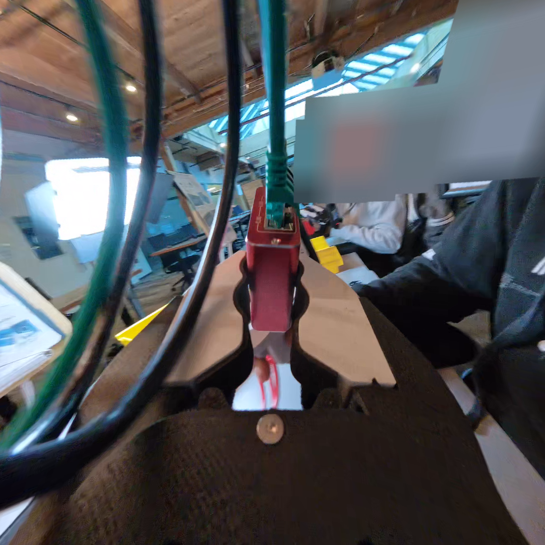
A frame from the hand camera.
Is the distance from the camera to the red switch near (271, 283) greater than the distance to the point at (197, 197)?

no

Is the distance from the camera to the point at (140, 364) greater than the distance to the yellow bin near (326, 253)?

no

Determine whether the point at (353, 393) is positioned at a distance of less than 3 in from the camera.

yes

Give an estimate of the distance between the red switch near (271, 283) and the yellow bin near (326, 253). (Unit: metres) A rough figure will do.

0.68 m

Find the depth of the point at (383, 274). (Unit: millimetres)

1023 mm

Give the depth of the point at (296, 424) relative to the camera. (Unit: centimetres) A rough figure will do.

5 cm

